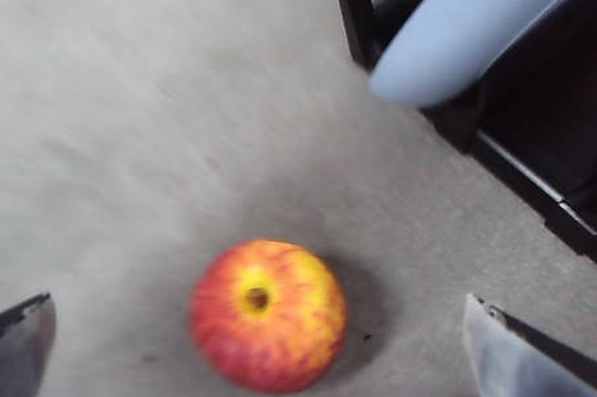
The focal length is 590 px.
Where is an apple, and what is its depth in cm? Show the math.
Pixel: (268, 306)
Opposite edges: (214, 260), (324, 371)
Size in pixels = √((324 - 214)² + (371 - 260)²) = 156 px
Physical size ≈ 7.1 cm
Depth = focal length × physical size / size in pixels = 590 × 7.1 / 156 = 26.9 cm
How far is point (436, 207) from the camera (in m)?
0.324
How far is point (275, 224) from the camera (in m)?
0.344
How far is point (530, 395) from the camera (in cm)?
8.9
